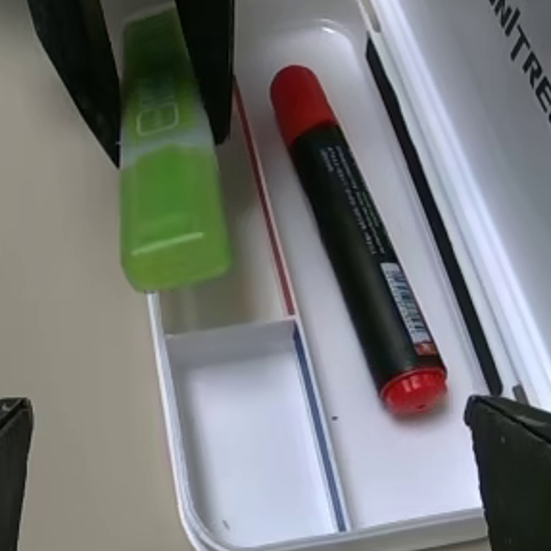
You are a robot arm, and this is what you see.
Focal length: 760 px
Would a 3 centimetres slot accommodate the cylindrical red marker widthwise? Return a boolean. true
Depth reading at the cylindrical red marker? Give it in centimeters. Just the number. 19.8
